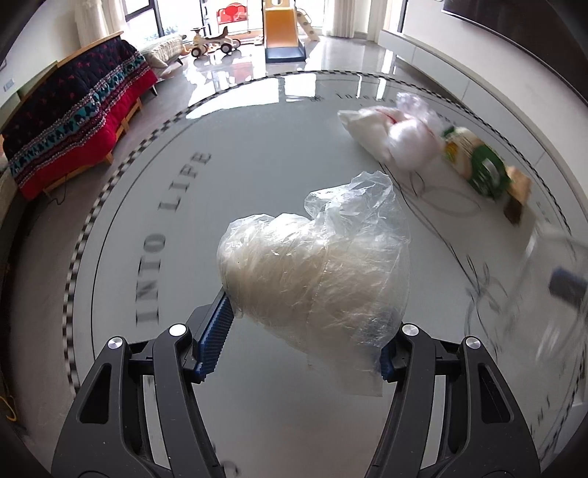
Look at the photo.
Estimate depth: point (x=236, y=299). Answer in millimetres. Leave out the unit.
92

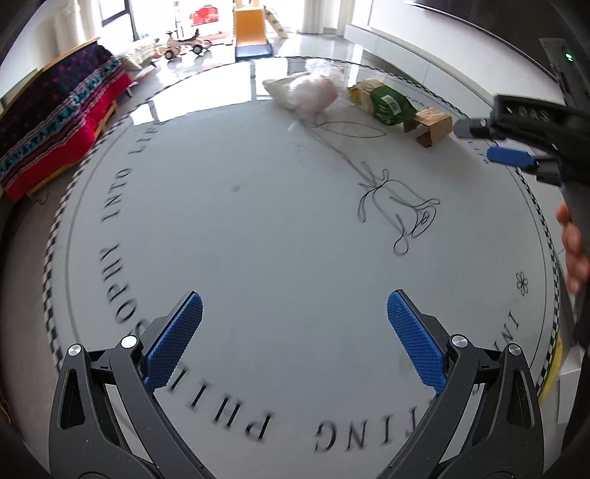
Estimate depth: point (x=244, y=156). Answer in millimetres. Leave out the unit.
220

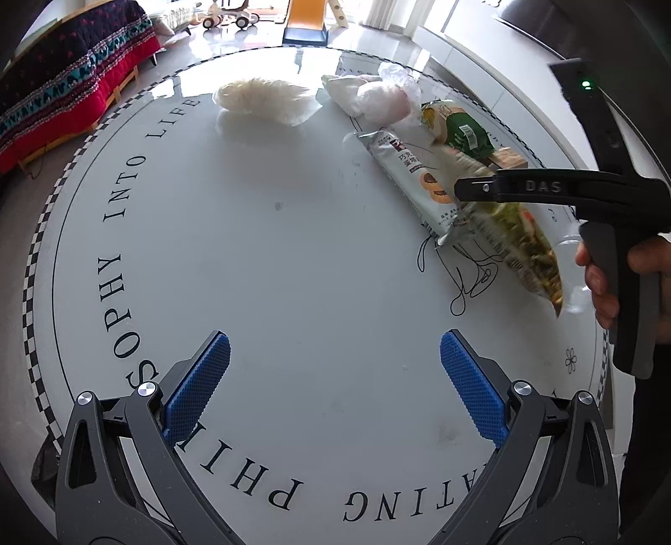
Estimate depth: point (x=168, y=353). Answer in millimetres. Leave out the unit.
122

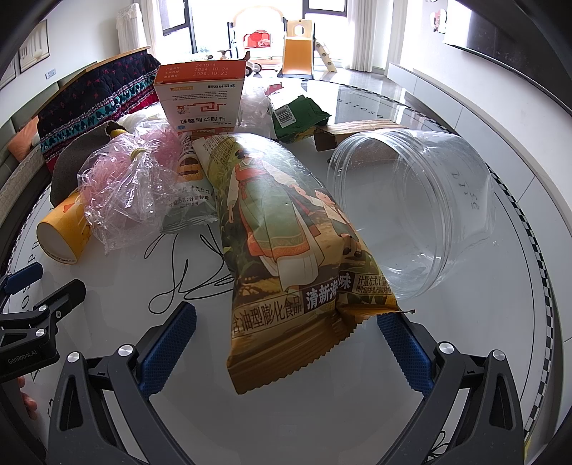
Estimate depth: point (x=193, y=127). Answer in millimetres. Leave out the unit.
166

